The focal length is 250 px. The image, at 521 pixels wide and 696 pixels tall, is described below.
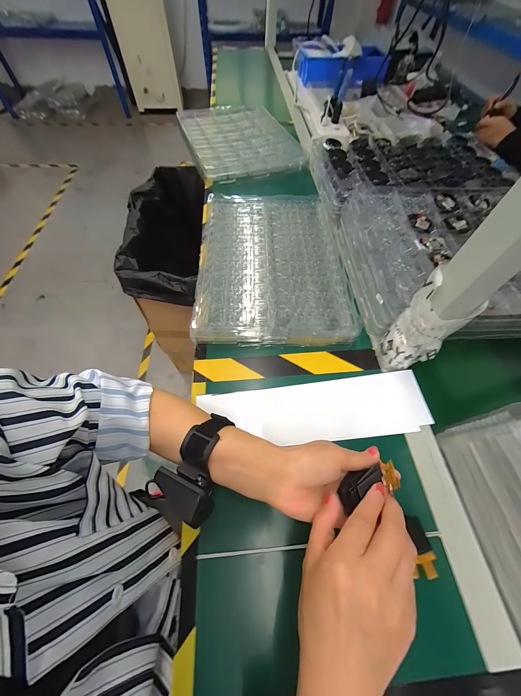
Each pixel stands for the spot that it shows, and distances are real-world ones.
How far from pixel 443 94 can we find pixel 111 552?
152.3 centimetres

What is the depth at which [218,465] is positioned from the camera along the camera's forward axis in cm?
24.8

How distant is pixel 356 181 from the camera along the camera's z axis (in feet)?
1.91

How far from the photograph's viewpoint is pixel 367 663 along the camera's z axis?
157mm

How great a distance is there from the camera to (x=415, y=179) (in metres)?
0.56

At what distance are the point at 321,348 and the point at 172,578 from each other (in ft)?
1.20

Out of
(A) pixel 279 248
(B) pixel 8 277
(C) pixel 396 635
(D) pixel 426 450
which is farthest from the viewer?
(B) pixel 8 277

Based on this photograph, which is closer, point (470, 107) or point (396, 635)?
point (396, 635)

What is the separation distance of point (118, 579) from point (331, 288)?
457 mm

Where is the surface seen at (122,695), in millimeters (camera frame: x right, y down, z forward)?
(-105, 265, 188)

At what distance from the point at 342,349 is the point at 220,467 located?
26.7 cm

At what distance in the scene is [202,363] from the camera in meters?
0.40

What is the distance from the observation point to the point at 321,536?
0.679ft

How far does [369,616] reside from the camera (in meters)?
0.16

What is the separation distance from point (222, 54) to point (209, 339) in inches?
80.97

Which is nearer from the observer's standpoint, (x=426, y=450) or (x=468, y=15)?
(x=426, y=450)

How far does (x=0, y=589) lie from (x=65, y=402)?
14.1 cm

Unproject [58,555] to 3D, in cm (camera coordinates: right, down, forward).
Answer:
(-14.2, 14.6, 17.4)

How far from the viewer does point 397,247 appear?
427 millimetres

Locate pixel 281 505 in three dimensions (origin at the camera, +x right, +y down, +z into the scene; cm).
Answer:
(1.9, 14.2, 22.4)

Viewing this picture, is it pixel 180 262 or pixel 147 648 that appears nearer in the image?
pixel 147 648

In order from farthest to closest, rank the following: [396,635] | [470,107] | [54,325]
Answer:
[54,325] → [470,107] → [396,635]

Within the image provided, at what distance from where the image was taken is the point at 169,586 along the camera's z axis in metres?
0.29
